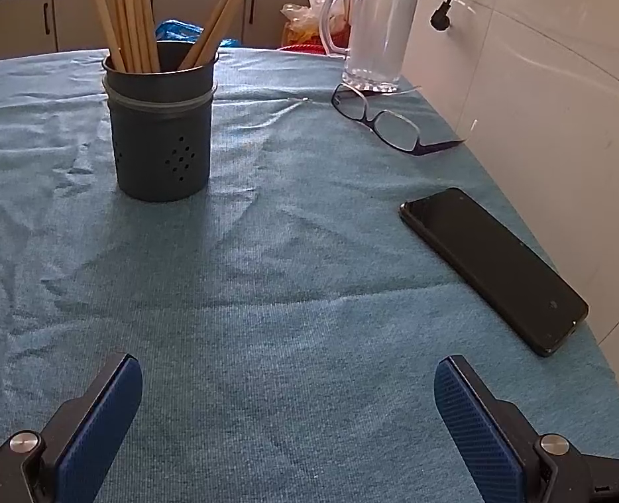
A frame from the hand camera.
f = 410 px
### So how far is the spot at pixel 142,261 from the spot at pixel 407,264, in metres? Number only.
0.177

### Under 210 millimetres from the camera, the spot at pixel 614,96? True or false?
false

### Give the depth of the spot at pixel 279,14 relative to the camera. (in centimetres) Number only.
131.2

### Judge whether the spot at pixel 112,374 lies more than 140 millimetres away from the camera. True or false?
false

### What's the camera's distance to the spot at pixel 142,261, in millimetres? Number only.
240

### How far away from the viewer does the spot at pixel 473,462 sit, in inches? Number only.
3.3

